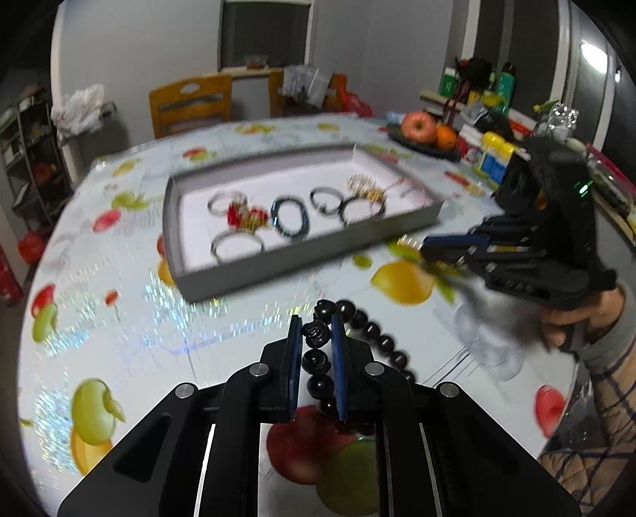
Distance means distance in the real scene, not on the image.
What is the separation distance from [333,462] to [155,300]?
0.186m

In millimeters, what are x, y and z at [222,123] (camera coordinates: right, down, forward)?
(-474, -687, 1000)

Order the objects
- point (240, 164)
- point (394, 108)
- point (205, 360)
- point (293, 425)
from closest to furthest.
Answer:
point (293, 425), point (205, 360), point (240, 164), point (394, 108)

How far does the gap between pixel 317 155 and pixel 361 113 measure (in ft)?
3.325

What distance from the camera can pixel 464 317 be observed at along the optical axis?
0.626 ft

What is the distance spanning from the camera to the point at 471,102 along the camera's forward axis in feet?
2.356

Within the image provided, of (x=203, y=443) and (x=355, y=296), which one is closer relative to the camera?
(x=203, y=443)

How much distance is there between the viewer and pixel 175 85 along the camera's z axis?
2.546 ft

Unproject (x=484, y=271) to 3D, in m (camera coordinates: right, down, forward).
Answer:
(0.123, 0.006, 0.151)

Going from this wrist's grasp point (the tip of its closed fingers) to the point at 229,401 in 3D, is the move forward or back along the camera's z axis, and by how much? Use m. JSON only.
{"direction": "back", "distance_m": 0.072}

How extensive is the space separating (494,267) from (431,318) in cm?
7.0

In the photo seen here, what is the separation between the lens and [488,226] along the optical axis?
189 millimetres

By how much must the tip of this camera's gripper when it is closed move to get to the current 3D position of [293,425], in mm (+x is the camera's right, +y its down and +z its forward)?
(-15, 64, -5)

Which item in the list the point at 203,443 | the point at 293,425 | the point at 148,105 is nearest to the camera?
the point at 203,443

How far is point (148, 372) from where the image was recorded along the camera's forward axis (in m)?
0.133

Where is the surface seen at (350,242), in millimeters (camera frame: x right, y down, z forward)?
(29, -19, 223)

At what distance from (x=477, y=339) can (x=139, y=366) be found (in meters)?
0.276

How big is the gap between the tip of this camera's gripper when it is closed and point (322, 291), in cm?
7.2

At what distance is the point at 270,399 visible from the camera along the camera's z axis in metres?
0.066

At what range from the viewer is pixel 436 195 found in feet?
0.886

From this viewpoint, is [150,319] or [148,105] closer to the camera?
[150,319]

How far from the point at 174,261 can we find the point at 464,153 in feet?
2.128

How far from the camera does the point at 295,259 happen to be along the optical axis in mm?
202

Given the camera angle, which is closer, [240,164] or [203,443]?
[203,443]

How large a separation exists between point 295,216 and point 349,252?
77 millimetres

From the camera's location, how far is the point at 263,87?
1068 mm

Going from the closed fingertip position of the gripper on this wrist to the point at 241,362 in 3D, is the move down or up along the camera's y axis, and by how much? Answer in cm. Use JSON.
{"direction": "down", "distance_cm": 3.3}
